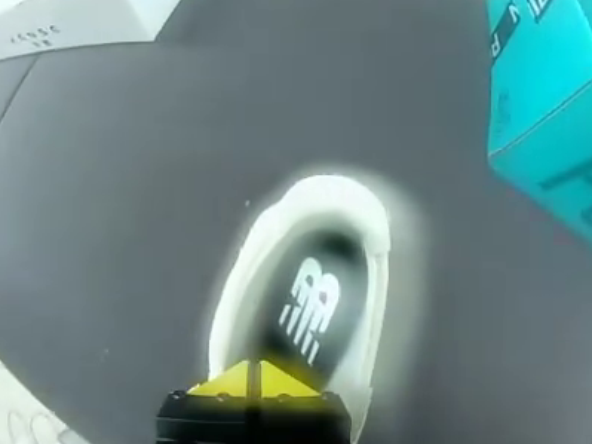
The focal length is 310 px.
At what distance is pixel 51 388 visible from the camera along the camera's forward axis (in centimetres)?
20.5

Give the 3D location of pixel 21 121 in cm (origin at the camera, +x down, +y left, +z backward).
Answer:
(-13.7, 33.0, -26.0)

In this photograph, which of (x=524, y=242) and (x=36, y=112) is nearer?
(x=524, y=242)

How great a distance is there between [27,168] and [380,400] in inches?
16.34

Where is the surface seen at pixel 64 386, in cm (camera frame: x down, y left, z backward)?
(15.4, 21.7, -20.6)

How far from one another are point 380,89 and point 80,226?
29.5 cm

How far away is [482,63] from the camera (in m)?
0.265

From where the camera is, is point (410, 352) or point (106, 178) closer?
point (410, 352)

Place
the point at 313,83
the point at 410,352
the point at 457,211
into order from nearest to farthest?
the point at 410,352 < the point at 457,211 < the point at 313,83

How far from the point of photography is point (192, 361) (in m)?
0.213

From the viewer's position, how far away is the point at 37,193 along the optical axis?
0.792 feet

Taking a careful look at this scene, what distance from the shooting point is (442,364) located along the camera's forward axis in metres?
0.212

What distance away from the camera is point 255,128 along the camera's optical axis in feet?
0.812

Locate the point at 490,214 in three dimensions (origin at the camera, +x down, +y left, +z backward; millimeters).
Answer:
(-10, -169, -234)

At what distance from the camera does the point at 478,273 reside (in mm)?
225

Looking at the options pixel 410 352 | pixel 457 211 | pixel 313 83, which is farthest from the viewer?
pixel 313 83

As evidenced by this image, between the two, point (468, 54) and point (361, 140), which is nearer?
point (361, 140)

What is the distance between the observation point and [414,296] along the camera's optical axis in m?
0.222

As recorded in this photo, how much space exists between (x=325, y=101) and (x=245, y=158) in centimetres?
8.4

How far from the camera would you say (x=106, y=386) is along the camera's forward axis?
8.18 inches

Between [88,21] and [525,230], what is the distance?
485 millimetres

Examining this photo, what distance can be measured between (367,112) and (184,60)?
179 millimetres

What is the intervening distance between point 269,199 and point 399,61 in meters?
0.186
